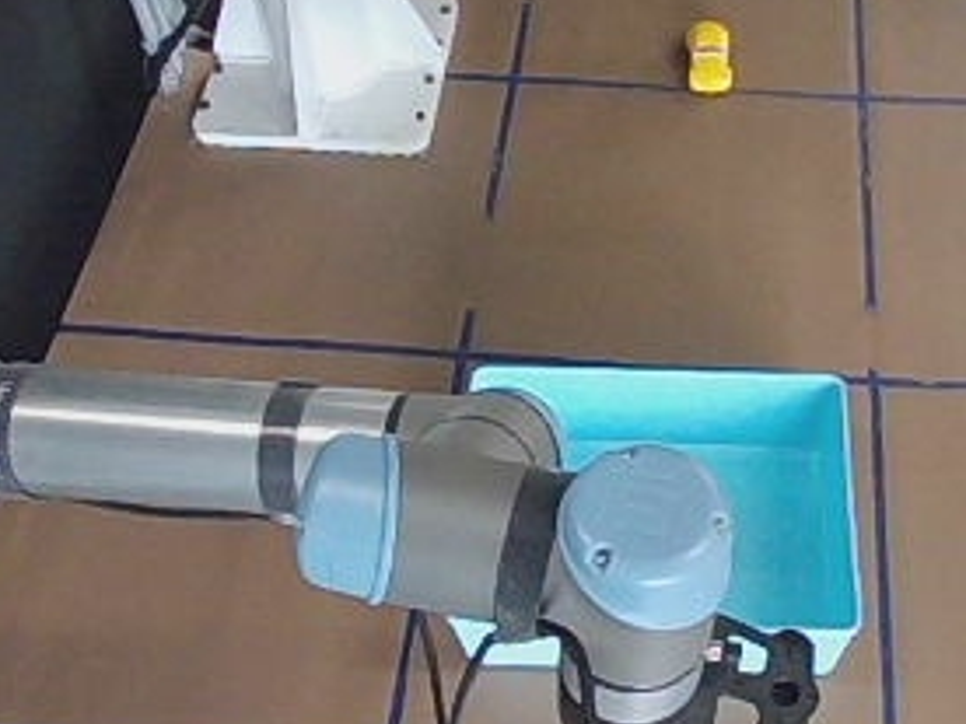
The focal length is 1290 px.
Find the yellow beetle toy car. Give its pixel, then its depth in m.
(708, 40), 1.475 m
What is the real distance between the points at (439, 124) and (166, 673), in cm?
66.6
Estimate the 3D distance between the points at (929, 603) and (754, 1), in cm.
81.3
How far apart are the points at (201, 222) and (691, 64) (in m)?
0.570
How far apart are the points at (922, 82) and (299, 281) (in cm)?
73.5
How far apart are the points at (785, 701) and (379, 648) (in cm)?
50.2
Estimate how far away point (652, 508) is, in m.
0.549
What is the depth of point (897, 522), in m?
1.148
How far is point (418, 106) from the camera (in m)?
1.433
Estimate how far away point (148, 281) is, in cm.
130.6
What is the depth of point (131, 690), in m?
1.059
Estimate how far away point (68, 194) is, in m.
1.495
